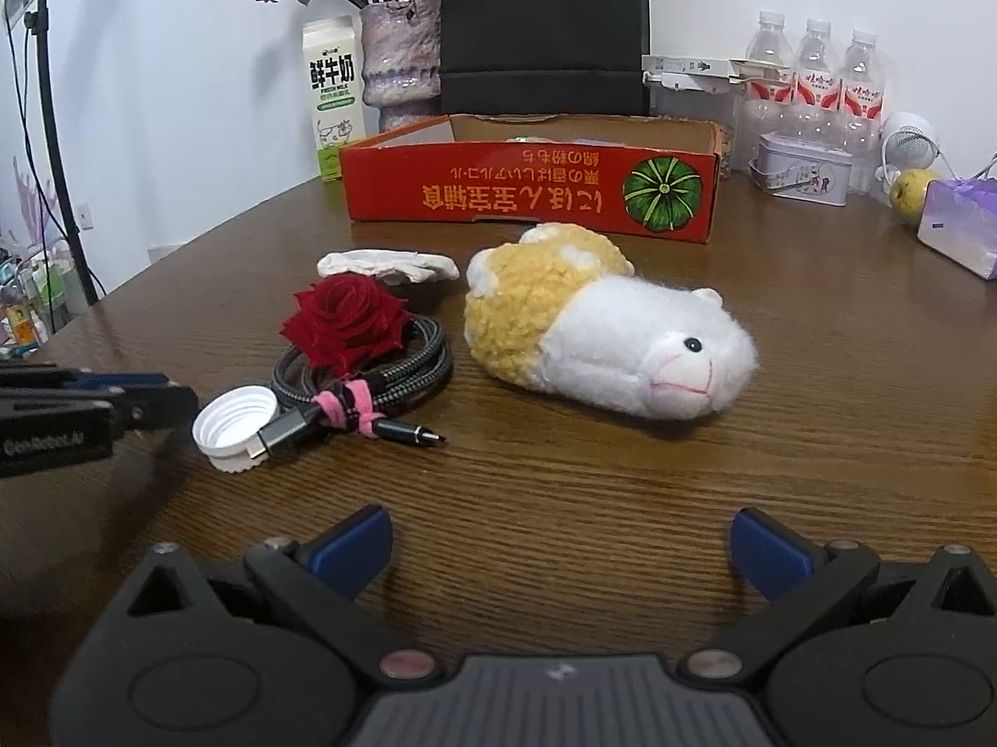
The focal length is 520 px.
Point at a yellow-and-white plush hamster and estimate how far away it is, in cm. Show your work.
Position in the image: (605, 324)
Edges: (467, 284), (757, 362)
Size in pixels = √((757 − 467)² + (362 − 284)²) = 300 px
Actual size ≈ 11.8 cm
Distance from the camera = focal length × actual size ÷ size in pixels = 520 × 11.8 ÷ 300 = 20.5 cm
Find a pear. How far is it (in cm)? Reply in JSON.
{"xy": [910, 194], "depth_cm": 44.2}
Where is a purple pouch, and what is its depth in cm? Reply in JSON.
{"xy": [981, 229], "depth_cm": 35.5}
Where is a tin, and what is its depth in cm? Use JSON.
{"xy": [802, 170], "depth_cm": 50.1}
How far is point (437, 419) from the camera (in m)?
0.212
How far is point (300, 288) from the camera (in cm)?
32.8
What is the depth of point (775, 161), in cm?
50.4
